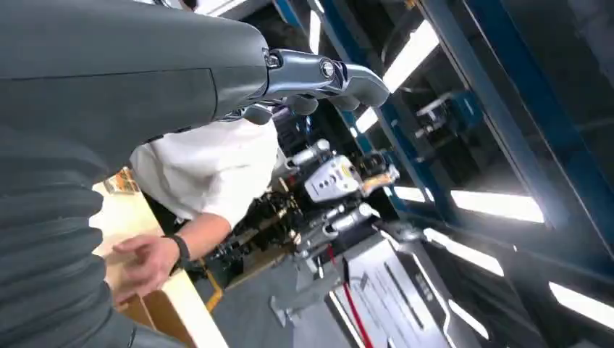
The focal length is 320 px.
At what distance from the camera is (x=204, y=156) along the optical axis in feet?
2.789

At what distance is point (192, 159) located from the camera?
33.35 inches
